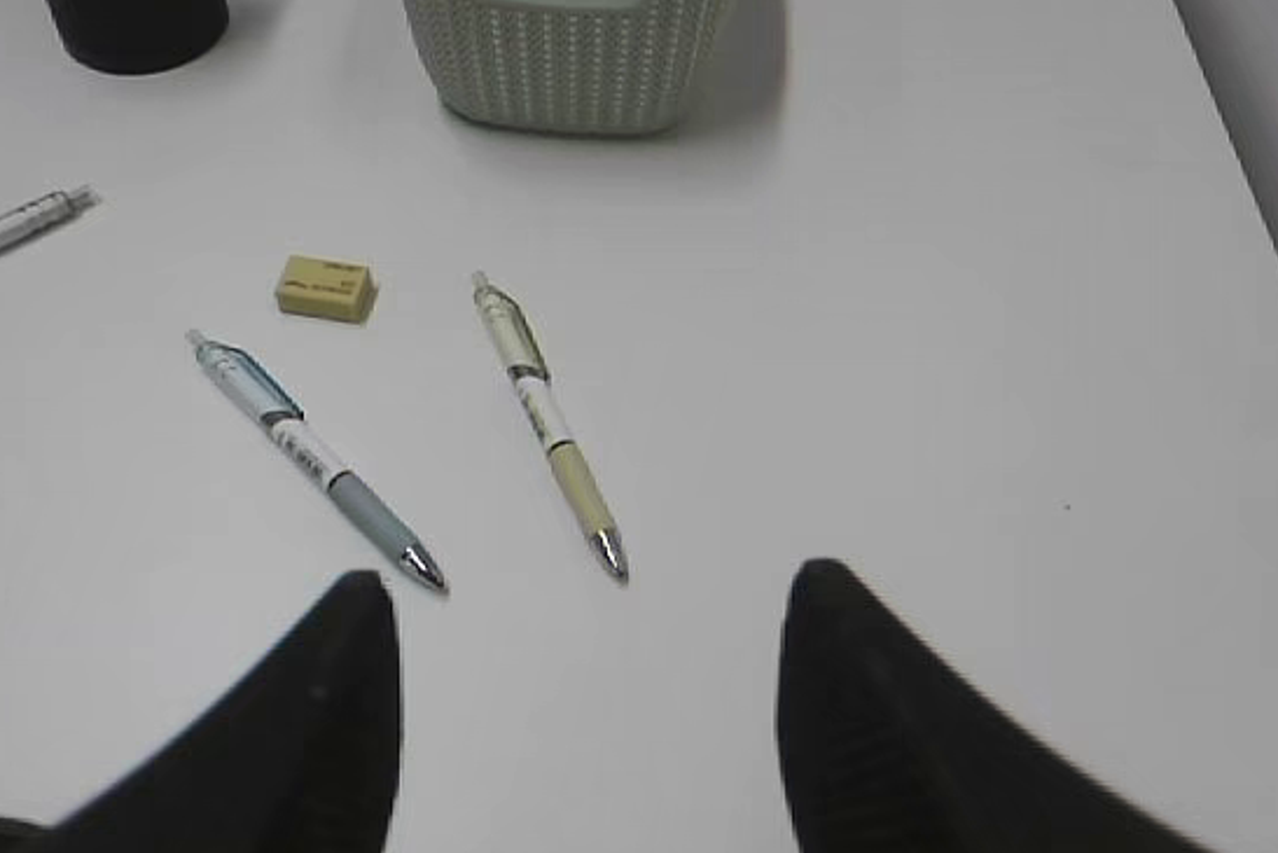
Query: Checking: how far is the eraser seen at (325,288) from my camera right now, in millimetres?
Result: roughly 439 mm
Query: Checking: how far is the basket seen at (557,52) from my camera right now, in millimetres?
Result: roughly 468 mm
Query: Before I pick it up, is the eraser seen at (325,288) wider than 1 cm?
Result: yes
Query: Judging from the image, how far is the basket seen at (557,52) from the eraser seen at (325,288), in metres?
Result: roughly 0.14 m
